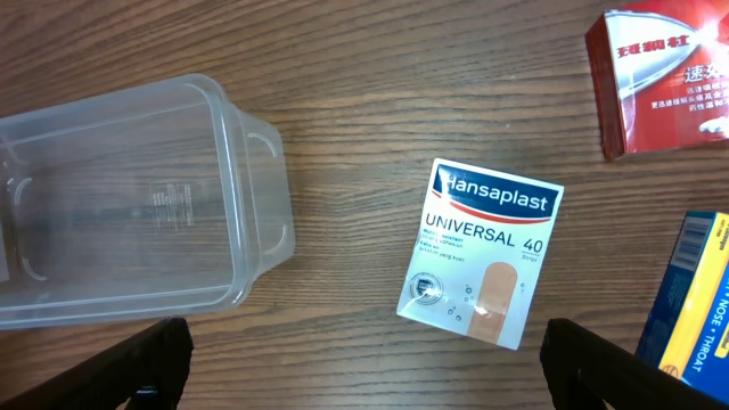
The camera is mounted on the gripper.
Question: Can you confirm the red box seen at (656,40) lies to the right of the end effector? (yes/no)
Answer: yes

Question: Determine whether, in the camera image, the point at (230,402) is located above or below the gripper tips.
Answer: The point at (230,402) appears below the gripper tips in the camera image.

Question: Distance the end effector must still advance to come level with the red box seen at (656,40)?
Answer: 16.0 centimetres along the approach axis.

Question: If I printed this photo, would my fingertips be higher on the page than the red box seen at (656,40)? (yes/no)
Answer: No.

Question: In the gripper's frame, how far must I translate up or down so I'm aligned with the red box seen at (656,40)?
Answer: You'd move 6.9 centimetres up.

